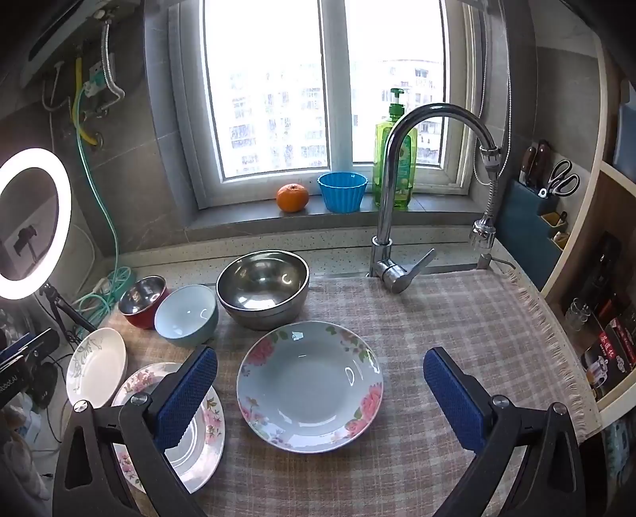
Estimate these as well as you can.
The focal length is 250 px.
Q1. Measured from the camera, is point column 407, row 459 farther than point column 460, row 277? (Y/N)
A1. N

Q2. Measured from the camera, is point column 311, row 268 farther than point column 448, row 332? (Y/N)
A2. Y

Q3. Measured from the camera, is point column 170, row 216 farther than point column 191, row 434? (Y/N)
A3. Y

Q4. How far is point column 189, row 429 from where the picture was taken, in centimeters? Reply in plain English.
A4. Somewhere near 23.8 cm.

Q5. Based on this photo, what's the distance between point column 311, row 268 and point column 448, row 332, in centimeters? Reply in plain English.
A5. My estimate is 31.6 cm.

